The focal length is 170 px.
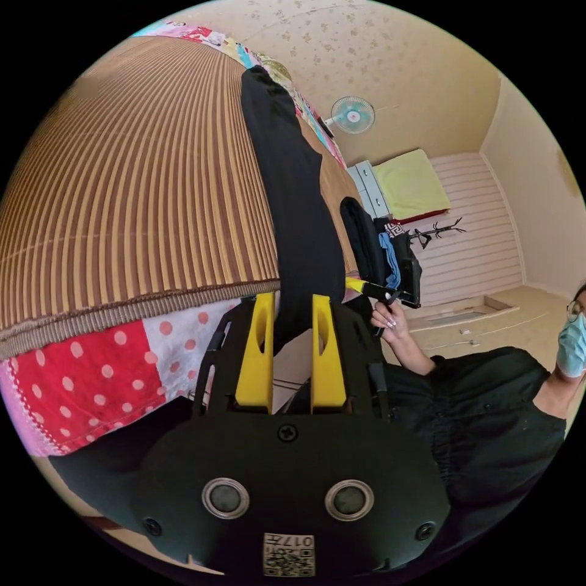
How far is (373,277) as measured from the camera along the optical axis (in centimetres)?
59.9

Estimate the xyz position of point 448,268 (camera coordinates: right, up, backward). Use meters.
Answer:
(2.180, 0.416, -1.844)

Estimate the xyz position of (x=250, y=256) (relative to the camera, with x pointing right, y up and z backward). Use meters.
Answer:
(-0.046, 0.043, -0.168)

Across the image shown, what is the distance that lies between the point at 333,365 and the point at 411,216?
8.198 feet

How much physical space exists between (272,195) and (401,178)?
2506mm

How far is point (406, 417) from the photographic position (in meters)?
0.244

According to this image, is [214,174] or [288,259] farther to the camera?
[288,259]

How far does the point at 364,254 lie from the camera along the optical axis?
1.924 ft

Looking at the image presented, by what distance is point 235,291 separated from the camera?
14.5cm

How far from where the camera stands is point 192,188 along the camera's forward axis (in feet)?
0.389

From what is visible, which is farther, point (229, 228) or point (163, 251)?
point (229, 228)

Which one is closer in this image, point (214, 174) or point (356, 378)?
point (356, 378)

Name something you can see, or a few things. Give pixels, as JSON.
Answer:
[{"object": "striped bamboo mat", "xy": [140, 201]}, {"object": "black pants", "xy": [293, 201]}, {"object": "patterned quilt", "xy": [91, 372]}]

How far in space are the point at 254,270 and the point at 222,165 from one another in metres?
0.132

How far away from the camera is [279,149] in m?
0.253

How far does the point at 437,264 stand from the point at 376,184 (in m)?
1.388

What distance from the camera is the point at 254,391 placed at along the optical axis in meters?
0.063

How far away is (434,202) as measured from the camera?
5.097ft
